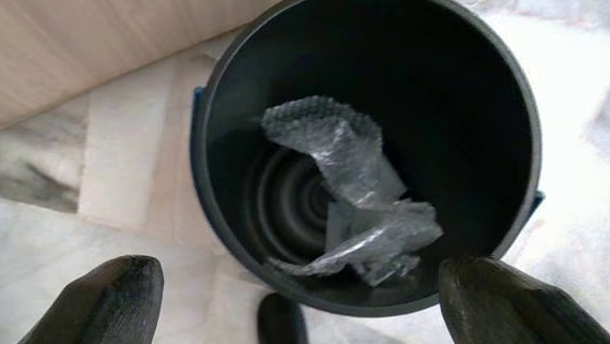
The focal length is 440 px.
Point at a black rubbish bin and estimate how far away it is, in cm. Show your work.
Location: (502, 100)
Edges: (226, 247), (504, 46)
Apparent size = sqrt((504 - 226)**2 + (247 - 46)**2) = 343 px
Physical size ~ 28.6 cm
Distance = focal length * physical size / apparent size = 440 * 28.6 / 343 = 36.7 cm
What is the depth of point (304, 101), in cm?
51.8
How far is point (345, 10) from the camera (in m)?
0.389
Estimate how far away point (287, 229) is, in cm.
64.9
